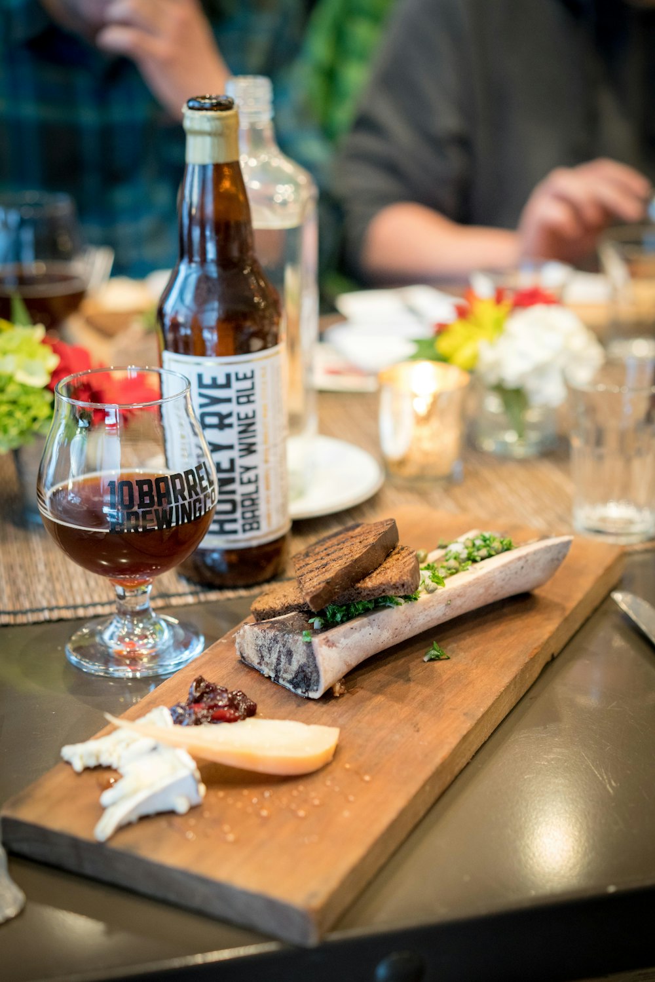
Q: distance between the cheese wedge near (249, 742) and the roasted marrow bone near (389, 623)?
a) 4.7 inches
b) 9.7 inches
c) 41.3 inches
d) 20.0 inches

a

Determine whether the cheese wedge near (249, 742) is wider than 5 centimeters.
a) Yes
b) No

b

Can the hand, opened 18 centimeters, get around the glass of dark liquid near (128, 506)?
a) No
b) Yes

b

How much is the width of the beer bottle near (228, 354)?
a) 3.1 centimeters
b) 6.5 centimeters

b

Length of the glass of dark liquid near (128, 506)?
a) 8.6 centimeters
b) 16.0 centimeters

b

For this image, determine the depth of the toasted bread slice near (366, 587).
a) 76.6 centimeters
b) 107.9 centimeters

a

